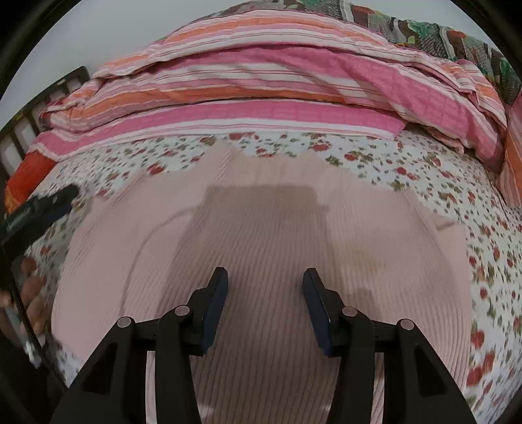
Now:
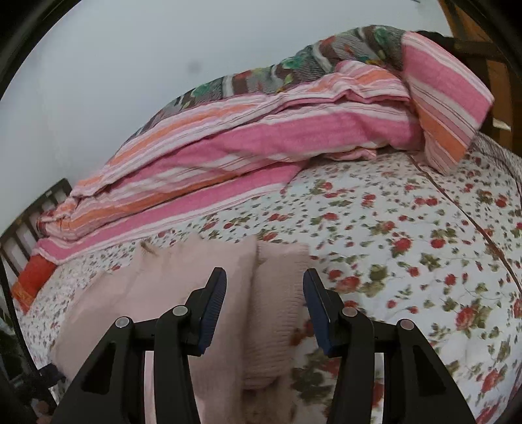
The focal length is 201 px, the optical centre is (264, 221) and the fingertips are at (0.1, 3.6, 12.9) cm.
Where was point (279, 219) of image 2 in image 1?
[408, 176]
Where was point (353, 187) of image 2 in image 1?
[458, 176]
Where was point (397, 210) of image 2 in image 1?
[489, 219]
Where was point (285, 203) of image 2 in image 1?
[405, 159]
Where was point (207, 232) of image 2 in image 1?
[322, 155]
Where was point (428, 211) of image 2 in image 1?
[504, 233]
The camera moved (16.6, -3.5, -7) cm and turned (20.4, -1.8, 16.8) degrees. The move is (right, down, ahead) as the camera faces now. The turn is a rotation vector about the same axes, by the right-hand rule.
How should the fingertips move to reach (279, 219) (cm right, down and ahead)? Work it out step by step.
In image 1: (408, 176)
Lens distortion: too large to triangulate
Depth ~ 29.9 cm
Right of the camera = (x - centre x) * depth / focal length = (279 - 264) * 29.9 / 201 = 2.2 cm
Down from the camera = (y - centre y) * depth / focal length = (219 - 221) * 29.9 / 201 = -0.3 cm
From the fingertips = (right, down, depth) - fingertips = (2.2, -0.3, 29.9) - (0.1, 3.6, 12.9) = (2.1, -3.9, 17.0) cm
Between the fingers? no
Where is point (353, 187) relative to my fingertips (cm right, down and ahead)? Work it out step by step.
In image 1: (458, 176)
Lens distortion: too large to triangulate
Depth ~ 30.7 cm
Right of the camera ~ 14.7 cm
Down from the camera ~ -5.7 cm
From the fingertips = (right, down, depth) - fingertips = (14.7, -5.7, 30.7) - (0.1, 3.6, 12.9) = (14.6, -9.3, 17.8) cm
Between the fingers? no
